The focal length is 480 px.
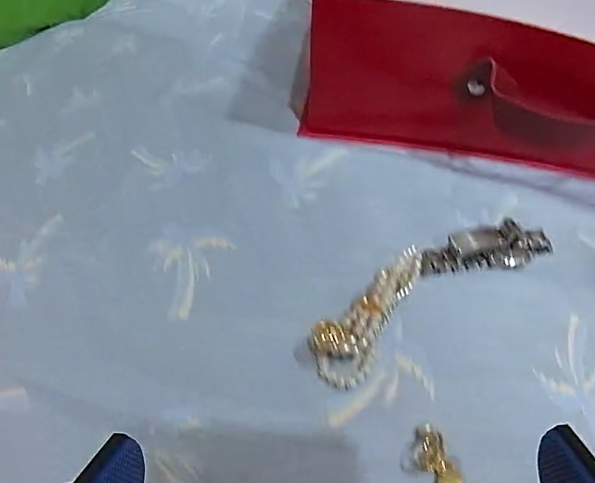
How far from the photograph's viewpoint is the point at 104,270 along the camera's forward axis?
216 millimetres

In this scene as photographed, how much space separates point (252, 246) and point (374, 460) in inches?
4.46

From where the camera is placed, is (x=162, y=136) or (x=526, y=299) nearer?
(x=526, y=299)

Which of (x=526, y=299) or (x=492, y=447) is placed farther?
(x=526, y=299)

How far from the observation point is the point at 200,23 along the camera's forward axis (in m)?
0.43

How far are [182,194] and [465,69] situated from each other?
0.557 feet

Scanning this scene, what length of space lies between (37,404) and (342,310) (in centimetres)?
13.4

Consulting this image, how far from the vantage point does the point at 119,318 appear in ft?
0.65

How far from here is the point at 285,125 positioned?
301mm

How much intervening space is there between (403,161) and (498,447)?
0.17 m

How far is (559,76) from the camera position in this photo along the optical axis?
0.24 metres

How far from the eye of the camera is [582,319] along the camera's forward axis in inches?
7.73

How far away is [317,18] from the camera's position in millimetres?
241

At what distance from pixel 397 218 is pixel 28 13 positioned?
497mm

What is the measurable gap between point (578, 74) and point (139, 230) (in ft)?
0.84

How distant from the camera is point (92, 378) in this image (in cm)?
17.6

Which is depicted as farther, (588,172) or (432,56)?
(588,172)

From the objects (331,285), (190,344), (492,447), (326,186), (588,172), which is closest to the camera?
(492,447)

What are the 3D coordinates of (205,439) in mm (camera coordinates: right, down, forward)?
(-34, 70, 160)

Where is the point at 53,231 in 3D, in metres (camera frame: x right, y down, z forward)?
(-0.130, -0.008, 0.235)

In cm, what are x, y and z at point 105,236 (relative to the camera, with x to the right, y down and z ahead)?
(-9.7, -0.4, 23.2)

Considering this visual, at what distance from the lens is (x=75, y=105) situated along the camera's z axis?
33.1 cm

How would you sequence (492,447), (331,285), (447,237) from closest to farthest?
(492,447), (331,285), (447,237)
